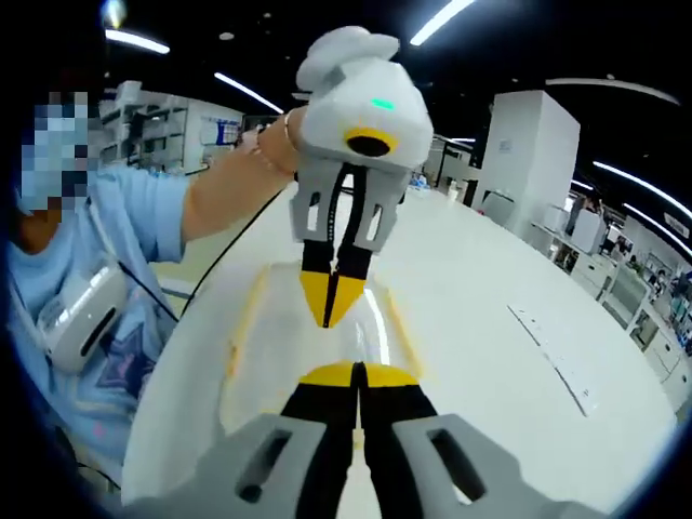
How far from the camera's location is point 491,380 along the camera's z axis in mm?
231

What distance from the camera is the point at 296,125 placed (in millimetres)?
175

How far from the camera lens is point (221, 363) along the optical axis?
19.5 centimetres

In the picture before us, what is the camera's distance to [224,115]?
4143mm

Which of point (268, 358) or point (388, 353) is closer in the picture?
point (268, 358)

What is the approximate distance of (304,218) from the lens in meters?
0.15

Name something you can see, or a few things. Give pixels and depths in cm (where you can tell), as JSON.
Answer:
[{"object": "white cabinet", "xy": [530, 150], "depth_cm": 200.0}, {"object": "table", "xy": [464, 281], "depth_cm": 45.7}, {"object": "box", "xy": [324, 357], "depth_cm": 23.8}, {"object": "strip", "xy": [551, 357]}]

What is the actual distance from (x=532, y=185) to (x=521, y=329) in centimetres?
281.7

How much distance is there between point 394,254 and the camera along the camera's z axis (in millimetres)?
516

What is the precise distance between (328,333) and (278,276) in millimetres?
144

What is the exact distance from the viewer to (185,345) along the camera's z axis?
197 mm

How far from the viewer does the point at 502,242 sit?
2.686 feet

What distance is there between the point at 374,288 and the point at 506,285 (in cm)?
35.3

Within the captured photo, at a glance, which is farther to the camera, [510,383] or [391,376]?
[510,383]

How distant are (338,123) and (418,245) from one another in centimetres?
52.5

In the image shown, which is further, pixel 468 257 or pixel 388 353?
pixel 468 257

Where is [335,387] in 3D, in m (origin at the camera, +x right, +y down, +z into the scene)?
(-0.009, 0.052, 0.084)

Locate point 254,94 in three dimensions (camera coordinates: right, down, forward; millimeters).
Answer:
(-2507, -4066, 3954)
